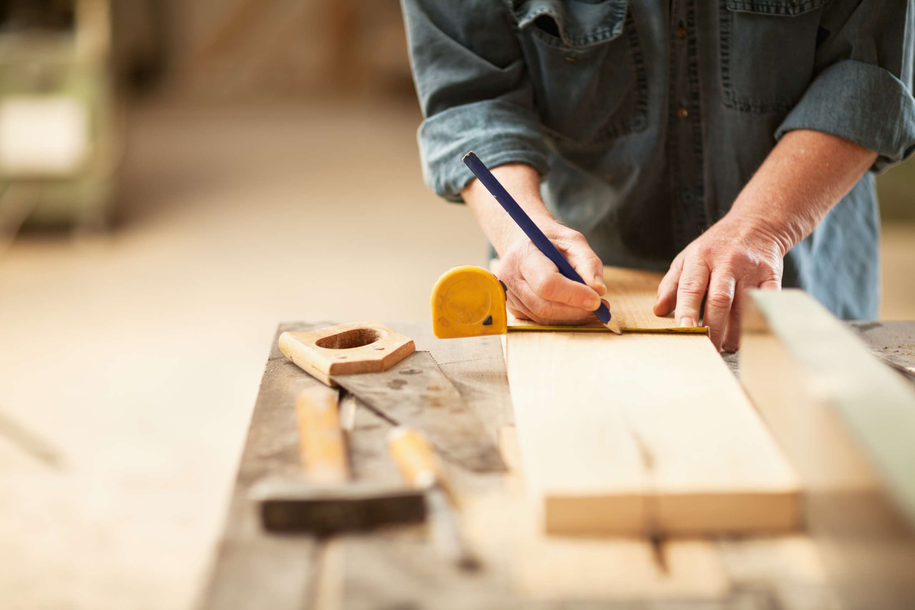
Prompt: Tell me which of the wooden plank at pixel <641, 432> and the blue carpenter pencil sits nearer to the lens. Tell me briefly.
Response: The wooden plank sits closer.

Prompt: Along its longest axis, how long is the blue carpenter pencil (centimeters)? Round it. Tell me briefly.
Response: It's about 18 cm long.

